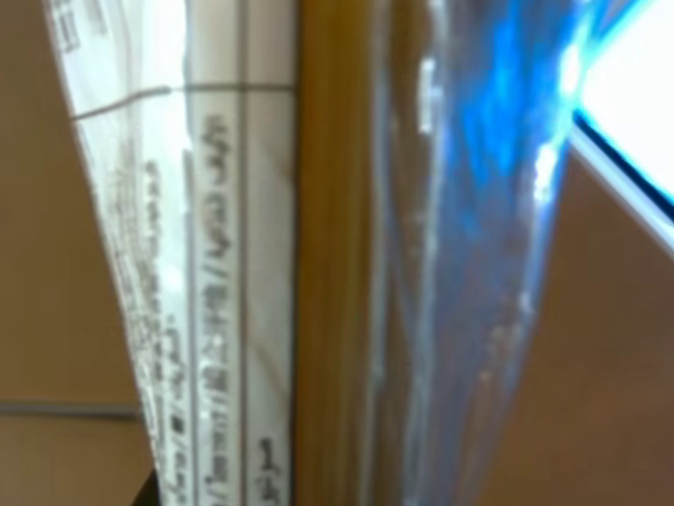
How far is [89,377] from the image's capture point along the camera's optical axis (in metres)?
0.574

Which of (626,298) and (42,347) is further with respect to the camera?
(42,347)

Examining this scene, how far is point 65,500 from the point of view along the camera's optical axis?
2.226 feet

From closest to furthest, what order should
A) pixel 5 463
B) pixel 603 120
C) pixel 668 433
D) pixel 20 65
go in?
pixel 603 120 → pixel 20 65 → pixel 668 433 → pixel 5 463

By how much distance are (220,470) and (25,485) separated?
782mm

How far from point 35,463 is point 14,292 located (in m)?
0.412

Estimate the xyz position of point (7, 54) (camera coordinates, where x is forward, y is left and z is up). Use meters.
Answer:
(0.237, 0.154, 0.094)

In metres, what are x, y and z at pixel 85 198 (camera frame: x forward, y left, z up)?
(0.328, 0.160, 0.035)

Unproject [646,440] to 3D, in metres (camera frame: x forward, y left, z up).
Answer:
(0.272, -0.145, -0.089)

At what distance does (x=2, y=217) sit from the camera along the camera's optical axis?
0.327 meters

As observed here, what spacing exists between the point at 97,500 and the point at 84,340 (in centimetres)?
34.0

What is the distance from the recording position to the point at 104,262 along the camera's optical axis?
39.1 cm

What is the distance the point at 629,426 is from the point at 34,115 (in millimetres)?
340

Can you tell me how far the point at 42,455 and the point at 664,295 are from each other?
74.7 cm

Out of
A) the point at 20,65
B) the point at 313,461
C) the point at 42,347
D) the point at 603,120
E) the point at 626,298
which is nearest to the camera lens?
the point at 313,461

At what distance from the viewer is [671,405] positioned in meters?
0.265

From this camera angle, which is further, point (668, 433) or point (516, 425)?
point (516, 425)

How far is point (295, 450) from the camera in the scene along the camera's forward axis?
0.060 m

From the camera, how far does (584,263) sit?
31.3 cm

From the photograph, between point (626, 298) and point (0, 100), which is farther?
point (626, 298)

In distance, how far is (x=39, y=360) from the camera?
1.712ft

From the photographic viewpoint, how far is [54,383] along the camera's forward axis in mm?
585

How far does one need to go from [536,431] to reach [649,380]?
0.246ft
